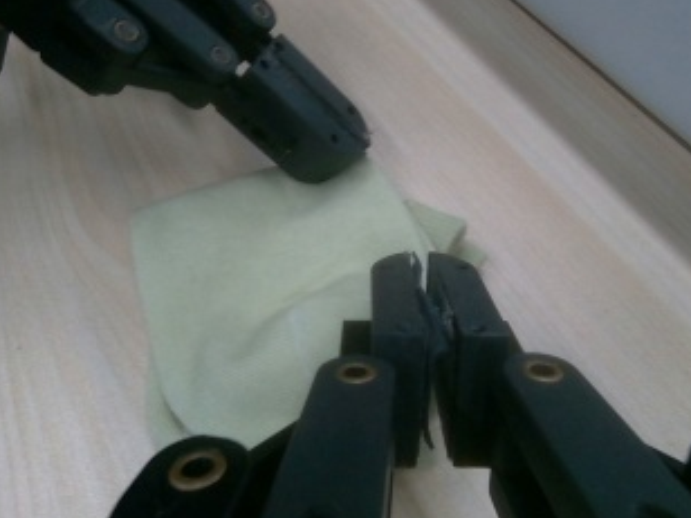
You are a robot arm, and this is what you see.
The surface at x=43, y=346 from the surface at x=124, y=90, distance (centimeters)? The straight-line distance between the surface at x=43, y=346 and the surface at x=124, y=90 is 10.8 cm.
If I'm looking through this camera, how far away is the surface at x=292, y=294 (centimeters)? The surface at x=292, y=294 is at a depth of 13.9 cm.
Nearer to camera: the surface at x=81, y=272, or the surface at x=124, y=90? Of the surface at x=124, y=90 and the surface at x=81, y=272, the one nearer the lens is the surface at x=81, y=272.
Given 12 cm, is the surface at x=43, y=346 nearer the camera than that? No.
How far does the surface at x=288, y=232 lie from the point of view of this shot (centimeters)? The z-distance from the camera to the surface at x=288, y=232 is 15.6 cm.
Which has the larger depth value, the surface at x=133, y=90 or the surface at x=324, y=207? Between the surface at x=133, y=90 and the surface at x=324, y=207, the greater distance from the camera belongs to the surface at x=133, y=90.
